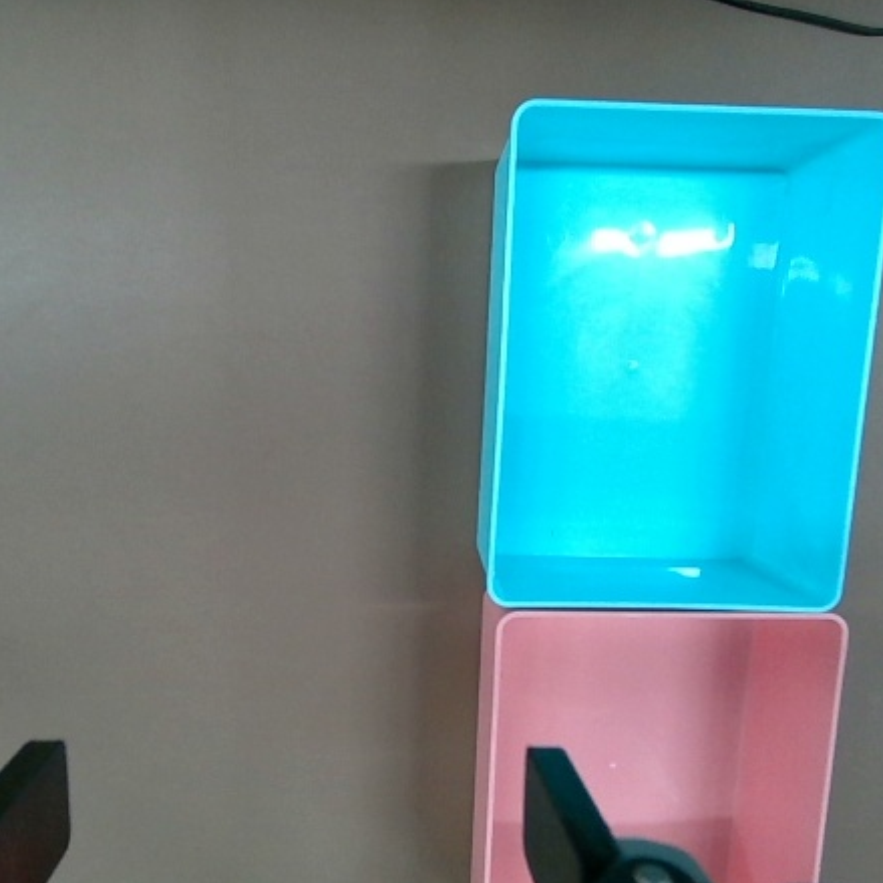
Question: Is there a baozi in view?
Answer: No

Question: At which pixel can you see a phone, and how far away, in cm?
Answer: I don't see a phone.

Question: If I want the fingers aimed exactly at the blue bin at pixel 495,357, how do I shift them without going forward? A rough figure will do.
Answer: 11 centimetres to the right and 10 centimetres up

